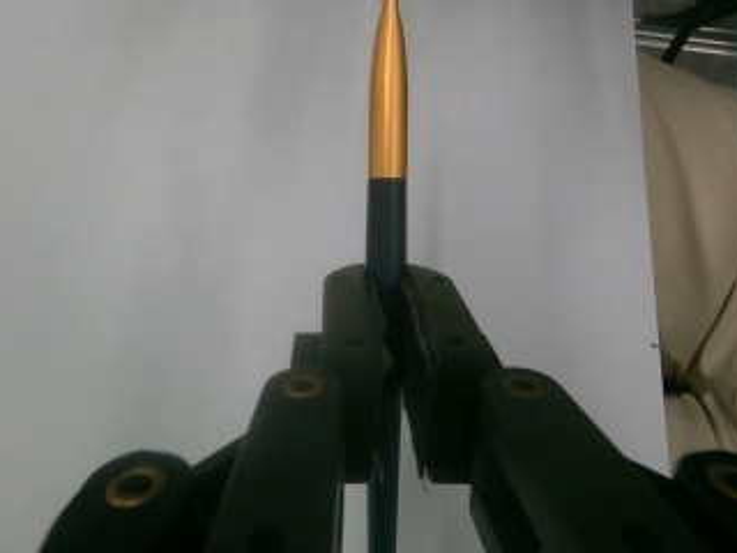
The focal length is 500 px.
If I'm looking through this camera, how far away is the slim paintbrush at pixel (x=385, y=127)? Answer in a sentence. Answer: The camera is 9.8 cm from the slim paintbrush at pixel (x=385, y=127).
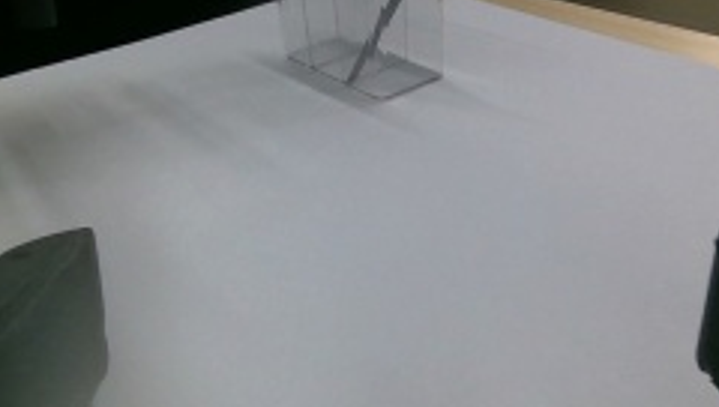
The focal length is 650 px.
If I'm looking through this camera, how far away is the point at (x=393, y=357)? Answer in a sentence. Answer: The camera is 25.0 cm from the point at (x=393, y=357).
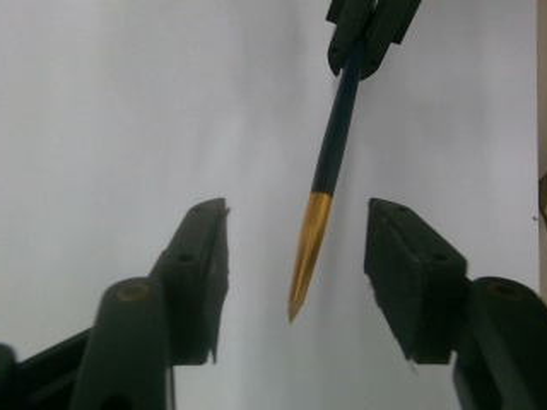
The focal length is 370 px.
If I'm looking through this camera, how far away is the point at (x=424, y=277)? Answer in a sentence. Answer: The camera is 7.1 cm from the point at (x=424, y=277).
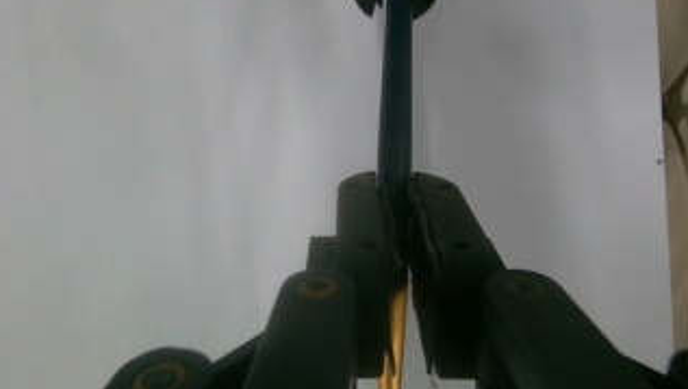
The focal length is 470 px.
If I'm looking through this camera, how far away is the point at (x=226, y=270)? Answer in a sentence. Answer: The camera is 18.4 cm from the point at (x=226, y=270).
